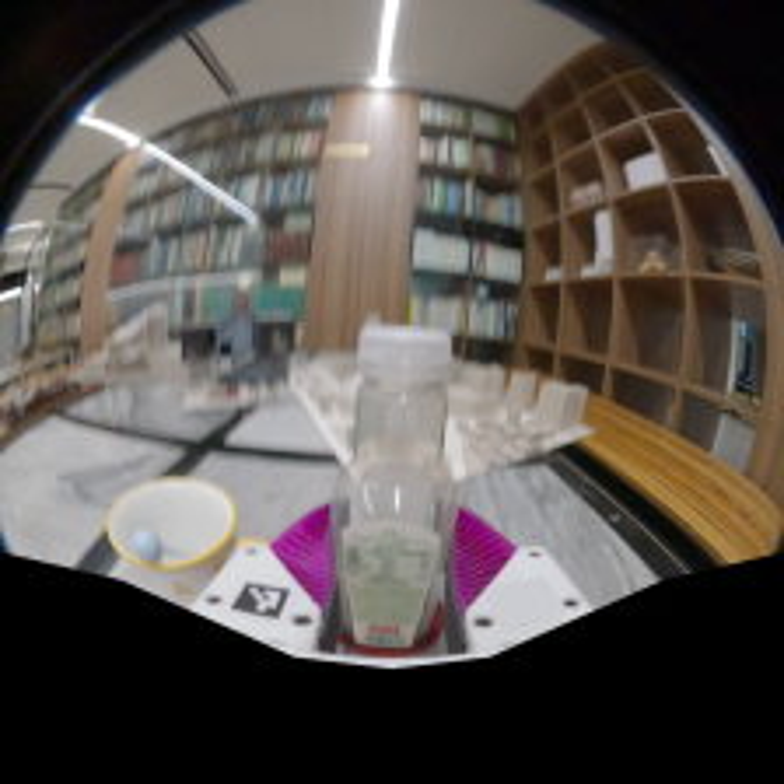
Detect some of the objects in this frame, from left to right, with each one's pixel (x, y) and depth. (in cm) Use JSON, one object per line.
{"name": "wooden bookshelf", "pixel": [470, 166], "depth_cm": 197.2}
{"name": "white architectural model", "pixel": [488, 425], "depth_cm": 61.2}
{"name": "white box", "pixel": [519, 397], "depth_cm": 75.2}
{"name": "white box", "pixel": [551, 407], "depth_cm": 63.9}
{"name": "white box", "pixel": [575, 397], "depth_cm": 63.1}
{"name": "white box", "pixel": [603, 225], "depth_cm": 121.3}

